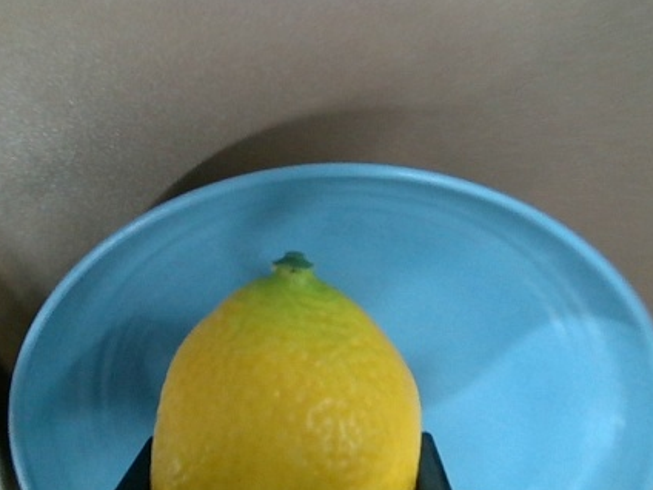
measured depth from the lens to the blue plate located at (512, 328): 0.185 metres.
